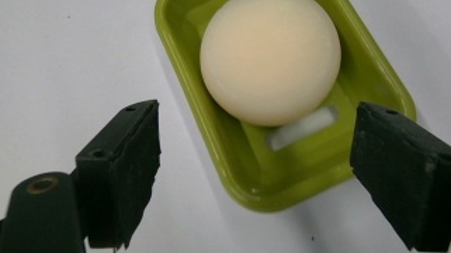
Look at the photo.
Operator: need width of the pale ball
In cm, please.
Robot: 6.5 centimeters
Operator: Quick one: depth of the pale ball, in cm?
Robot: 13.4 centimeters
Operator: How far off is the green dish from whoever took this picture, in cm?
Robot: 17.7 centimeters
